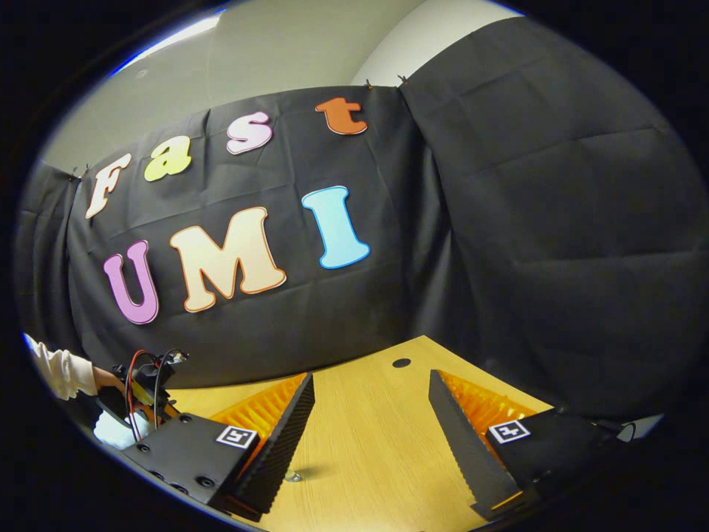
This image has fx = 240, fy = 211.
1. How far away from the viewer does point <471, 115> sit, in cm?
Maybe 62.7 cm.
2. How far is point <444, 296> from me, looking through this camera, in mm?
About 791 mm.
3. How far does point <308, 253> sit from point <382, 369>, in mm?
About 458 mm, straight-line.
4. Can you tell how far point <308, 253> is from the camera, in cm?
Point <308, 253> sits about 72.8 cm away.
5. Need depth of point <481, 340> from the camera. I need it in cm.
Looks like 79.3 cm.
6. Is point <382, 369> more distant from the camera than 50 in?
nope
